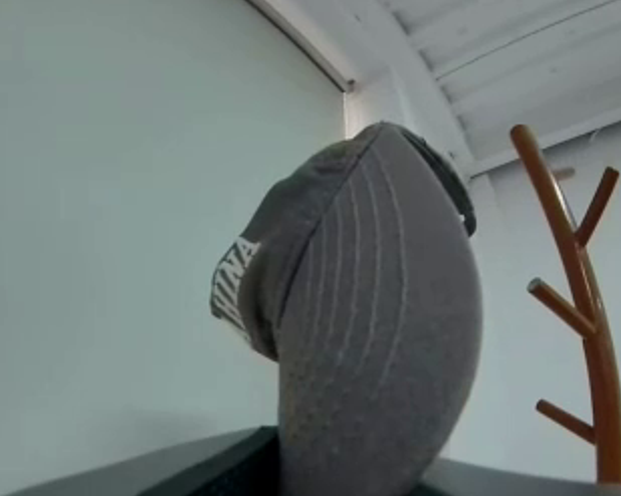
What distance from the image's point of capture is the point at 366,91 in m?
1.09

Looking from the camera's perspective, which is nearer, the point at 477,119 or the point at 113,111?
the point at 113,111

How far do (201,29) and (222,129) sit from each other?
0.29m

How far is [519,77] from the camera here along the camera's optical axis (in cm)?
131.5

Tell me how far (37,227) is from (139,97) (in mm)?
285

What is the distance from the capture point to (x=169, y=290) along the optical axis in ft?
1.34

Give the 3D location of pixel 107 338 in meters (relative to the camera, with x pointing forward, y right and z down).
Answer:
(0.320, -0.255, 0.110)

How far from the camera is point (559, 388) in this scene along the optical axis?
3.434 ft

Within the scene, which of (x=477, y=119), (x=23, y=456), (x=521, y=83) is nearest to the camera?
(x=23, y=456)

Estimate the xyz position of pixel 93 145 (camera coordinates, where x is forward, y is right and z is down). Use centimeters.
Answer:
(36.9, -30.8, -15.7)

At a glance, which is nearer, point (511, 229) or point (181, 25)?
point (181, 25)

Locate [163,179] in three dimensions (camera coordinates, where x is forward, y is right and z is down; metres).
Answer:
(0.449, -0.231, -0.114)

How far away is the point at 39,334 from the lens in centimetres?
25.8

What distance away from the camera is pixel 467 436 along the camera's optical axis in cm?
73.5

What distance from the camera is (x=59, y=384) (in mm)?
258

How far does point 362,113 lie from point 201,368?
98.5 centimetres

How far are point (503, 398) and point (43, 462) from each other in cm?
158.5

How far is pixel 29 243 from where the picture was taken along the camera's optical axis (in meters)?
0.28

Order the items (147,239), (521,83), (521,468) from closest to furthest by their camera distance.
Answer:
1. (147,239)
2. (521,468)
3. (521,83)

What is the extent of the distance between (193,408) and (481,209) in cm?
173.7

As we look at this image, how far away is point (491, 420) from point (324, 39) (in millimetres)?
1509

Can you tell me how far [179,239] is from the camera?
44.5 centimetres

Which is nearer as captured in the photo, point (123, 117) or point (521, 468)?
point (123, 117)
